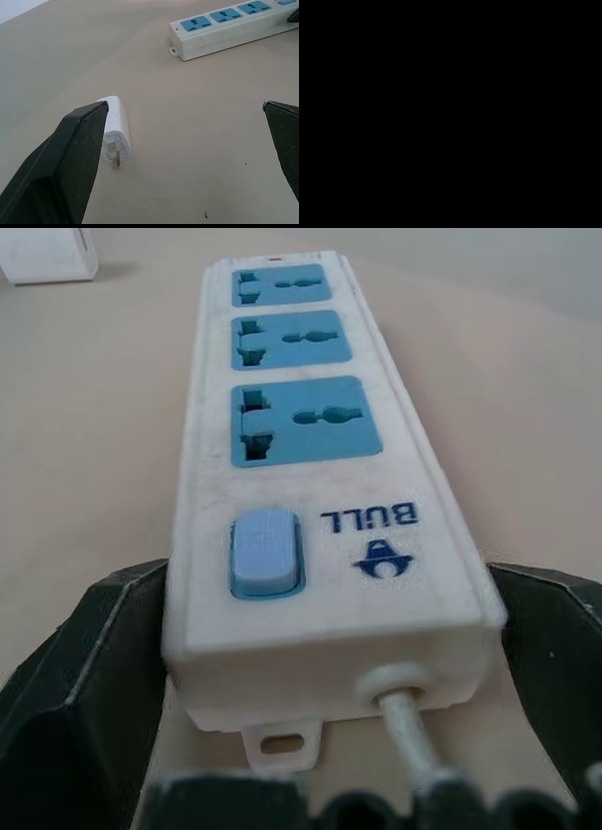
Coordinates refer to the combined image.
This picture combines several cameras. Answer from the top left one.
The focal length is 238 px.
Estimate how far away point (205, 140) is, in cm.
21.4
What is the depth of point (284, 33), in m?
0.326
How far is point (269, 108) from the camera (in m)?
0.099
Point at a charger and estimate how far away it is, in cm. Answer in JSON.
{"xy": [117, 133], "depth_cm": 19.9}
